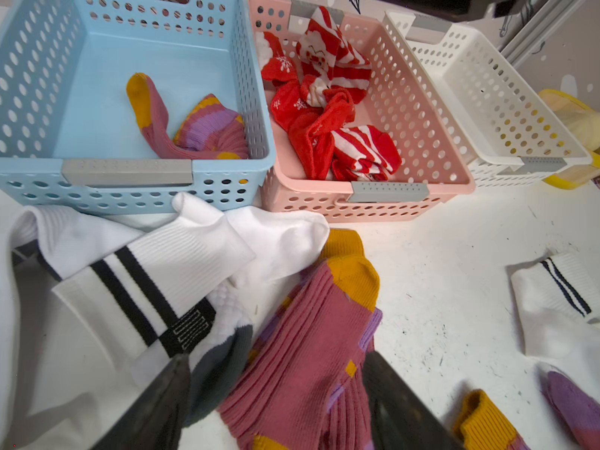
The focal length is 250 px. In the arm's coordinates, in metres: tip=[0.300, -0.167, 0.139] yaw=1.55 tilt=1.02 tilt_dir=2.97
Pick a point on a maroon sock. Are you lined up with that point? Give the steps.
Maroon sock: pixel (307, 342)
Going straight down, the gripper lands at: (239, 371)
Gap right in the picture ≈ 0.056 m
Gap up in the picture ≈ 0.019 m
Picture right, in the arm's axes = (cos(yaw), sin(yaw)) = (cos(1.55), sin(1.55)) = (0.021, 1.000)
Picture up, in the arm's axes = (-sin(yaw), cos(yaw)) = (-1.000, 0.021)
Move = gap right · picture right + gap up · picture up = 0.056 · (0.021, 1.000) + 0.019 · (-1.000, 0.021) = (-0.018, 0.056) m
New position = tip + move = (0.300, -0.167) + (-0.018, 0.056) = (0.282, -0.111) m
Length of the move = √((-0.018)² + 0.056²) = 0.059 m
Lined up (within 0.02 m)? 0.059 ≥ 0.02, so no
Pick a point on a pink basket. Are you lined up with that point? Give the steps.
Pink basket: pixel (307, 188)
Going straight down, the gripper lands at: (239, 371)
Gap right in the picture ≈ 0.040 m
Gap up in the picture ≈ 0.116 m
Picture right, in the arm's axes = (cos(yaw), sin(yaw)) = (cos(1.55), sin(1.55)) = (0.021, 1.000)
Picture up, in the arm's axes = (-sin(yaw), cos(yaw)) = (-1.000, 0.021)
Move = gap right · picture right + gap up · picture up = 0.040 · (0.021, 1.000) + 0.116 · (-1.000, 0.021) = (-0.115, 0.042) m
New position = tip + move = (0.300, -0.167) + (-0.115, 0.042) = (0.185, -0.125) m
Length of the move = √((-0.115)² + 0.042²) = 0.122 m
Lined up (within 0.02 m)? 0.122 ≥ 0.02, so no
